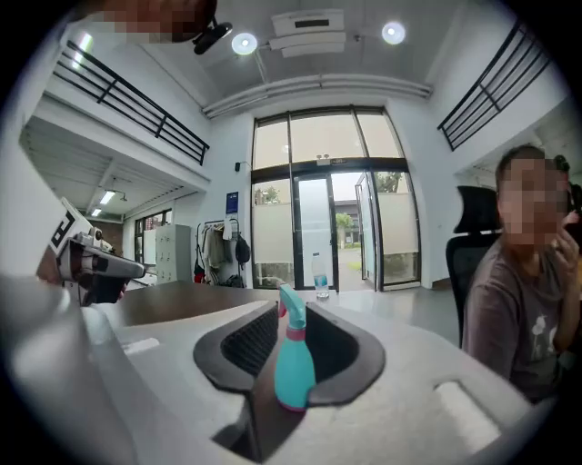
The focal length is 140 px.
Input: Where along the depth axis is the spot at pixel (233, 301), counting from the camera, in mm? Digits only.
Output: 591
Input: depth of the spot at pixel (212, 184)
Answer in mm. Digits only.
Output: 2733
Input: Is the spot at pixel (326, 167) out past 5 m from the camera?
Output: No
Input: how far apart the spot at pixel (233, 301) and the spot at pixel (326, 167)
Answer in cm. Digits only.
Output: 276.4
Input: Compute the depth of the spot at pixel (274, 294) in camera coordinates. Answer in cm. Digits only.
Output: 70.1
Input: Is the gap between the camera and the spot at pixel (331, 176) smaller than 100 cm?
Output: No
